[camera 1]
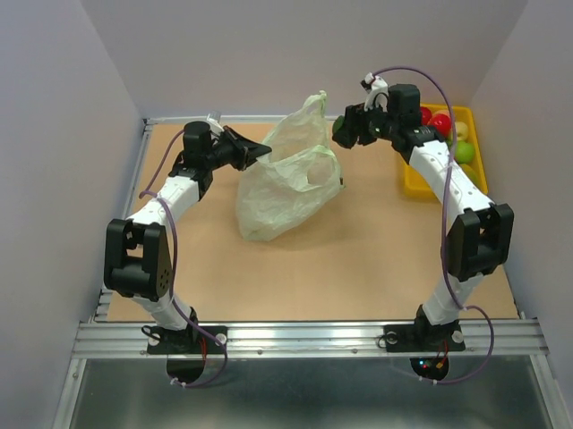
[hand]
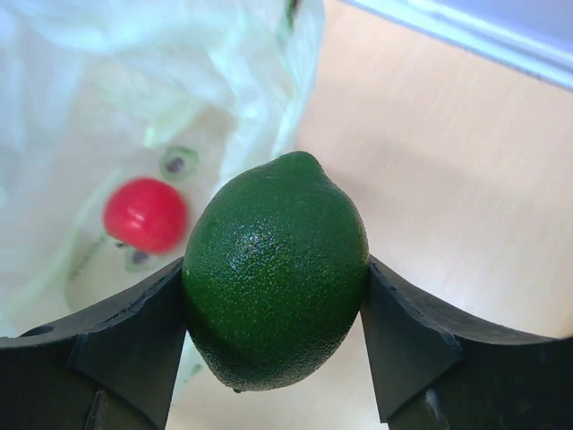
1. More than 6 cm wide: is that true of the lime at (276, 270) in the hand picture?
yes
